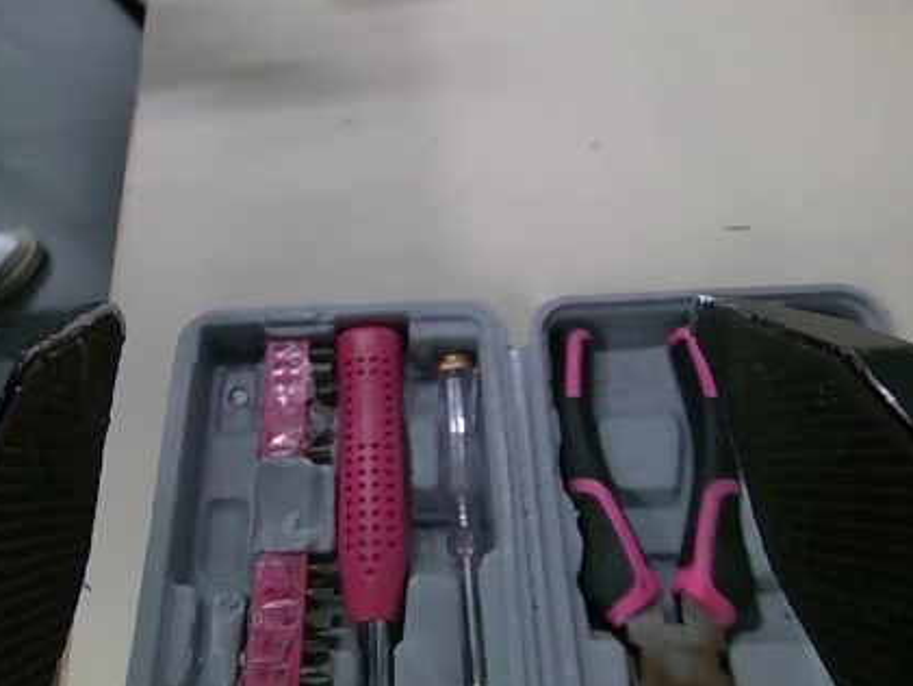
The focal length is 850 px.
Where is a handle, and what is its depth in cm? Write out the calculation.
Location: (621, 585)
Opposite edges: (562, 370), (629, 620)
Size in pixels = sqrt((629 - 562)**2 + (620 - 370)**2) = 259 px
Real size ~ 8.2 cm
Distance = focal length * real size / size in pixels = 850 * 8.2 / 259 = 26.9 cm
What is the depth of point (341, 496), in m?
0.279
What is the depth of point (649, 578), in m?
0.250
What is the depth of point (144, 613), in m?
0.264
